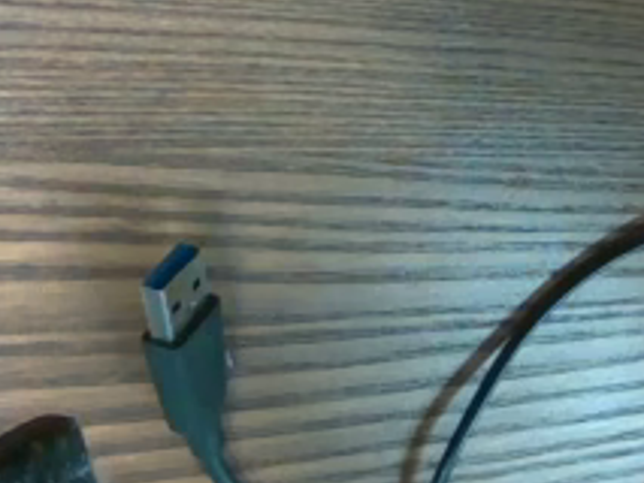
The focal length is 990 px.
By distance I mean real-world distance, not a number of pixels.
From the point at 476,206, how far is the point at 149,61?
7.3 cm

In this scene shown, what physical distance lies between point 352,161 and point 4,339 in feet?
0.221

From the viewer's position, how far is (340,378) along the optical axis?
220mm

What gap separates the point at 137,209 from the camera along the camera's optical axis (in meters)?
0.187

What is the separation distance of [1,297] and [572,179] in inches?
4.42

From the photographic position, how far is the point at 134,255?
192 mm

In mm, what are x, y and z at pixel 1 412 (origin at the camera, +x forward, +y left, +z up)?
(200, 55, -30)

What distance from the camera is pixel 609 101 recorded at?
20.5 centimetres

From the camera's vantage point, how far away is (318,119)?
0.188m

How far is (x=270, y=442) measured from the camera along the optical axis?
0.223 meters

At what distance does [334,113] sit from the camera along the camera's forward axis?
18.8 cm

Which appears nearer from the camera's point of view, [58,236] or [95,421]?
[58,236]

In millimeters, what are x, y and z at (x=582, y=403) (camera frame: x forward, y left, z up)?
(249, -66, -42)

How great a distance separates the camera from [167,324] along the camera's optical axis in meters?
0.179

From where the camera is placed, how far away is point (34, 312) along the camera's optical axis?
19.2 cm

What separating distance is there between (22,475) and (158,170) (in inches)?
3.73

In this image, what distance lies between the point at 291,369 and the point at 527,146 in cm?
6.7

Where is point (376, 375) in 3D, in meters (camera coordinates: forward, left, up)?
(0.223, -0.013, -0.029)
